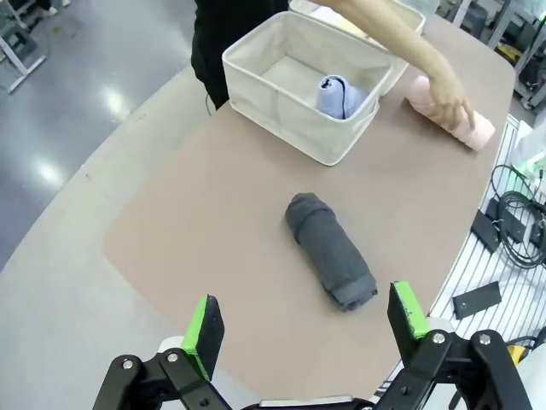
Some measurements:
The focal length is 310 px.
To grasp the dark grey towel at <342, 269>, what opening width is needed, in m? approx. 0.070 metres
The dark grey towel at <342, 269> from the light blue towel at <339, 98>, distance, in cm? approx. 27.8 centimetres
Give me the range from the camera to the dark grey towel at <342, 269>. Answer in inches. approx. 18.2 inches
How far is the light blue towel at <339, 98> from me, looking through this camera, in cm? approx. 48.7 centimetres
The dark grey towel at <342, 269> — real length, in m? approx. 0.212 metres
